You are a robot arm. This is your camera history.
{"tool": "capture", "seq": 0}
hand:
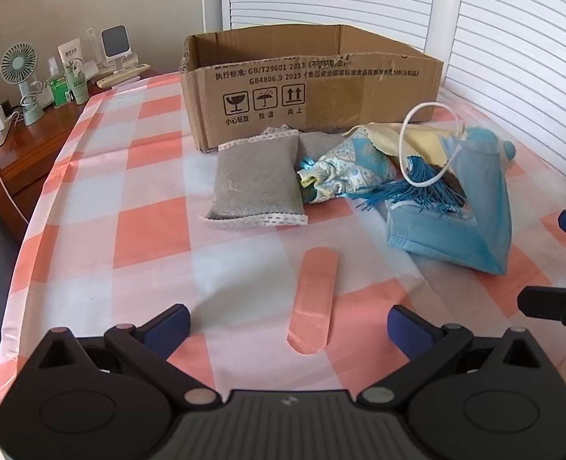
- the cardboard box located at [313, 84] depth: 0.224 meters
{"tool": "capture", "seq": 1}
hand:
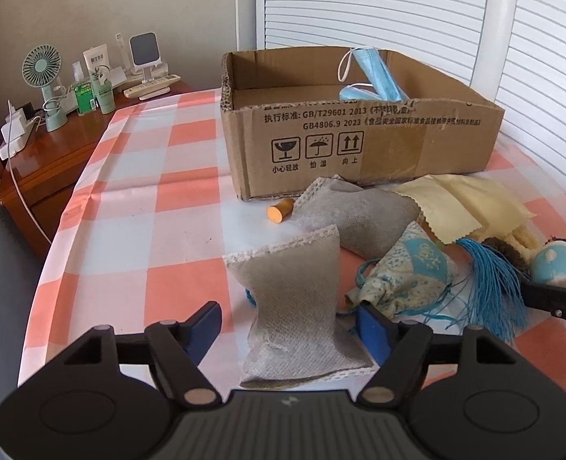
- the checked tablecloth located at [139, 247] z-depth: 0.195 meters
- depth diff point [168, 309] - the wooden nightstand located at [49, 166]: -0.234 meters
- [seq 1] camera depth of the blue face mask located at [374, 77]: 0.263 meters
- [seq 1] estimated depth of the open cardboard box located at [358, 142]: 0.204 meters
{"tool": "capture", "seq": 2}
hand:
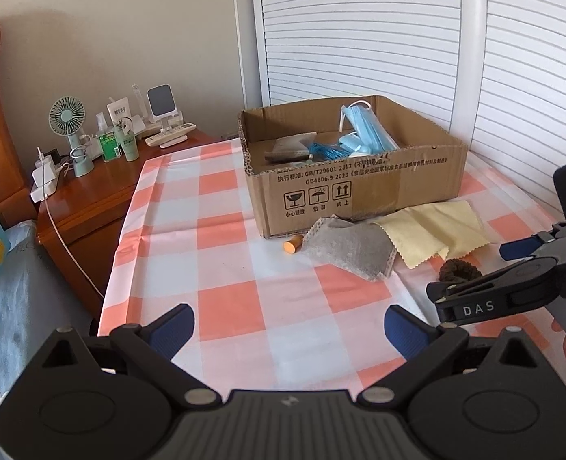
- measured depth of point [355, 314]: 0.227 meters
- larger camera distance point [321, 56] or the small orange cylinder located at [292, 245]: point [321, 56]
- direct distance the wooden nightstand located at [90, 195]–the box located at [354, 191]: 0.529 meters
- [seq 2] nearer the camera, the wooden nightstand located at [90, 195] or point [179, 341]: point [179, 341]
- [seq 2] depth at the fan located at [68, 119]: 0.553 meters
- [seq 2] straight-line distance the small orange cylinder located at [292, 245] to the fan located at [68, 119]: 0.649 meters
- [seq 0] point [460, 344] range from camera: 0.075 meters
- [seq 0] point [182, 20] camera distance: 0.771 meters
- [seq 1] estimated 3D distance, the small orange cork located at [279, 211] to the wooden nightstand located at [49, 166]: 0.451 meters
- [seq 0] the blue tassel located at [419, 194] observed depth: 0.183 meters
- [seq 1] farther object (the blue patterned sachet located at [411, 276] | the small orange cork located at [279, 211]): the small orange cork
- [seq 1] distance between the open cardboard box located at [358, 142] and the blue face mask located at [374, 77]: 0.113 meters
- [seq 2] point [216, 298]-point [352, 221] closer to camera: point [216, 298]
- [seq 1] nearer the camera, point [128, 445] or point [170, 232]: point [128, 445]
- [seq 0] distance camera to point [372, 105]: 0.251 meters
